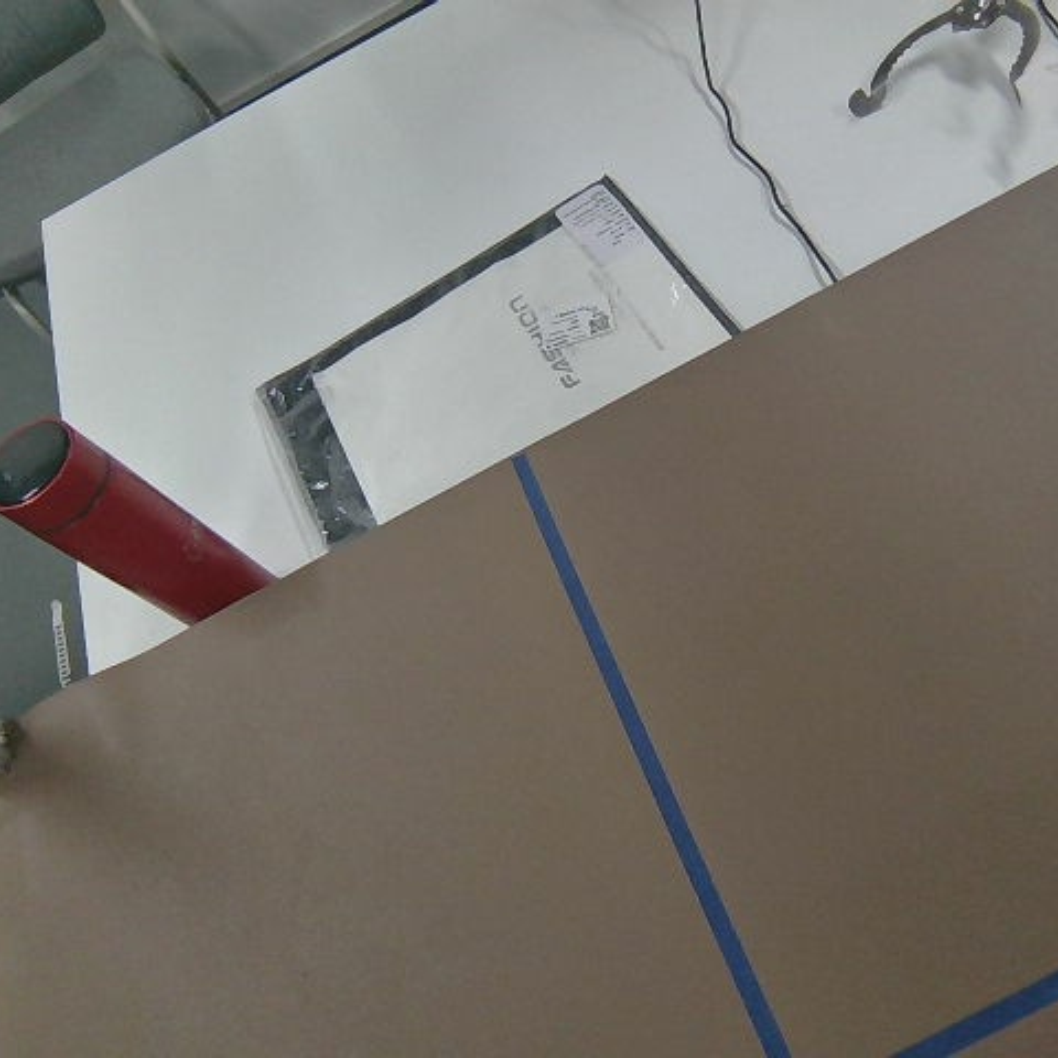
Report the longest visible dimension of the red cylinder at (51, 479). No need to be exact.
164 mm.
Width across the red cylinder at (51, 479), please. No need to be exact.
59 mm.
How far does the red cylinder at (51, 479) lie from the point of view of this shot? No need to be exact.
572 mm.
